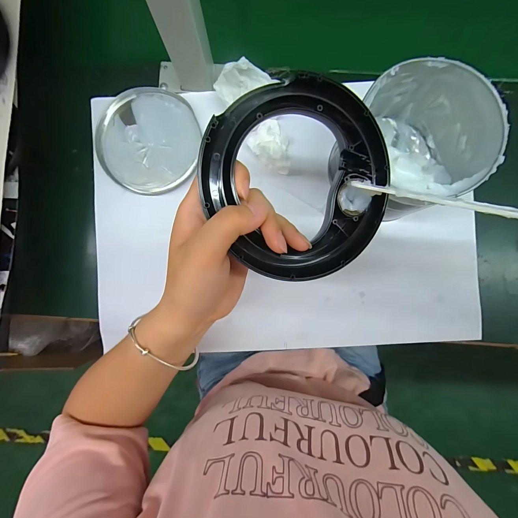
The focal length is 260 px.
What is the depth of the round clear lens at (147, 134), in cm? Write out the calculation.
Opposite edges: (150, 87), (151, 195)
Actual size ≈ 13.8 cm
Size in pixels = √((151 - 150)² + (195 - 87)²) = 108 px
Distance = focal length × actual size / size in pixels = 260 × 13.8 / 108 = 33.2 cm
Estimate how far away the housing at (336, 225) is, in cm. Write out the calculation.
Opposite edges: (296, 73), (295, 281)
Actual size ≈ 14.2 cm
Size in pixels = √((296 - 295)² + (281 - 73)²) = 208 px
Distance = focal length × actual size / size in pixels = 260 × 14.2 / 208 = 17.8 cm
